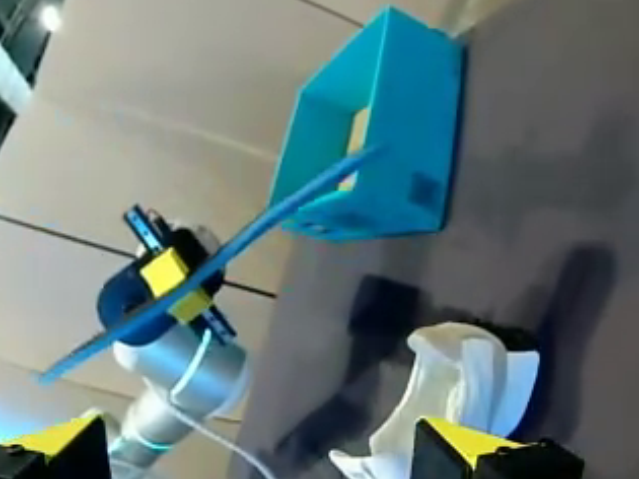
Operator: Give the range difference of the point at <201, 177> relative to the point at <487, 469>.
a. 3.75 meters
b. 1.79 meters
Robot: b. 1.79 meters
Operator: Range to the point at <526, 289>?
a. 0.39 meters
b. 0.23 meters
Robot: a. 0.39 meters
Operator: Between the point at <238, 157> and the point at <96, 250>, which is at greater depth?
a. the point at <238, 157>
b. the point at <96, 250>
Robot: a. the point at <238, 157>
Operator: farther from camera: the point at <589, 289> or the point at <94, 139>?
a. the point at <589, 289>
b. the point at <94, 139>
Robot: b. the point at <94, 139>
